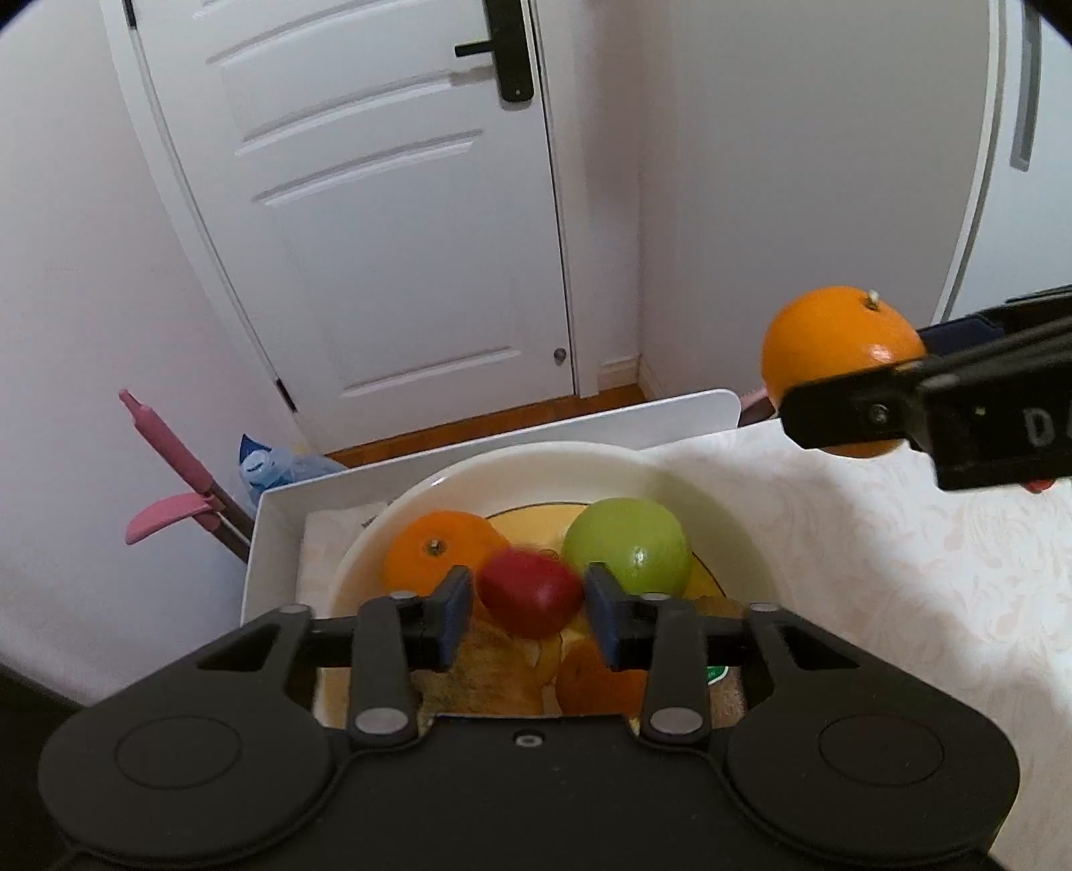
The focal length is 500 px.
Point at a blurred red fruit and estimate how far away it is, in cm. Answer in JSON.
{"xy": [531, 591], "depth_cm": 13.7}
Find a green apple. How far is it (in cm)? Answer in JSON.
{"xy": [627, 551], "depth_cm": 18.2}
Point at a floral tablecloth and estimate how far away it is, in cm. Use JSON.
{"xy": [872, 570], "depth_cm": 21.0}
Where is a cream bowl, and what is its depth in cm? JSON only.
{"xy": [707, 502], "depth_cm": 21.7}
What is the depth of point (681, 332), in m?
1.018
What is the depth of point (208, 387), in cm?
91.0
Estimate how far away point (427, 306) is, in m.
1.111
